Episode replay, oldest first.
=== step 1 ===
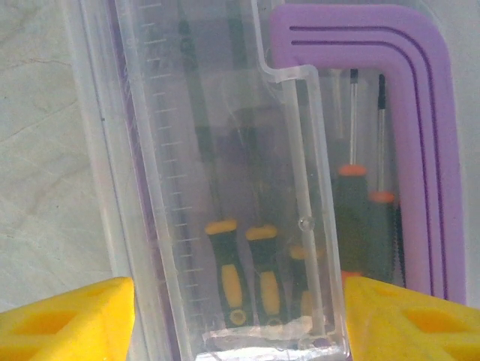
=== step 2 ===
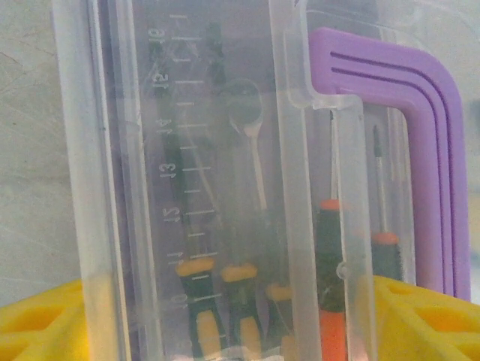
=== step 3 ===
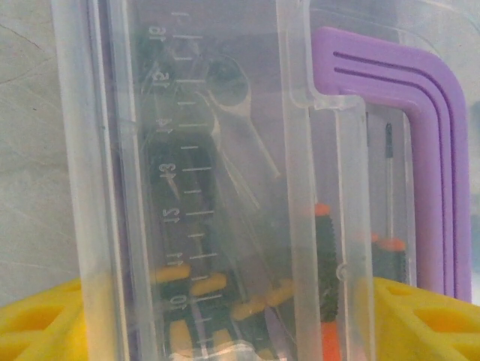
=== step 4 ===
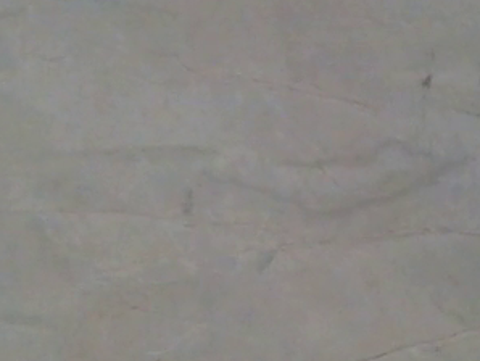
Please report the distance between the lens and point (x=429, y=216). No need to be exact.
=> It's 8 inches away.
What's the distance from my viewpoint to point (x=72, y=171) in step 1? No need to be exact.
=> Maybe 9 inches.
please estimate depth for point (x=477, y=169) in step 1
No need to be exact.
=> Looks like 8 inches.
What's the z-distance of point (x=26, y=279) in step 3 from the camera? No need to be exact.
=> That's 6 inches.
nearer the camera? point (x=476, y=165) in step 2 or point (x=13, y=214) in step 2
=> Point (x=13, y=214) in step 2, by the look of it.
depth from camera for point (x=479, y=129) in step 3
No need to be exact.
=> Somewhere near 10 inches.
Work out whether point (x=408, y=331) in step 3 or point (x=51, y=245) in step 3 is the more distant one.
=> Point (x=51, y=245) in step 3 lies farther out.
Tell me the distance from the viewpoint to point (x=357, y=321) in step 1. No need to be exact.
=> That's 3 inches.
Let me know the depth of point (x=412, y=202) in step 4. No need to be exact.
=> That's 9 inches.
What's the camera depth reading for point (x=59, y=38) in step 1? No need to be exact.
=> Close to 8 inches.
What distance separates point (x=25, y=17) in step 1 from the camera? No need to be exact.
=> It's 8 inches away.
